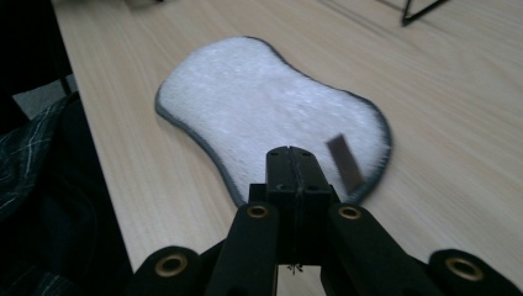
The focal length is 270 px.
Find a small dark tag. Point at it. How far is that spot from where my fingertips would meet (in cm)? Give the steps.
Where the fingertips would meet: at (282, 168), depth ≈ 11.2 cm
Small dark tag: at (343, 163), depth ≈ 14.2 cm
Forward = object depth - fingertip depth = 14.2 - 11.2 = 3.0 cm
Right of the fingertips ≈ 3.5 cm
Down from the fingertips ≈ 0.0 cm
Straight-line distance = √(forward² + right² + down²) = √(3.0² + 3.5² + 0.0²) = 4.6 cm
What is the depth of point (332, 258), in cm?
7.0
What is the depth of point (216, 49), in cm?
21.3
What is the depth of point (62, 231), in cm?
22.5
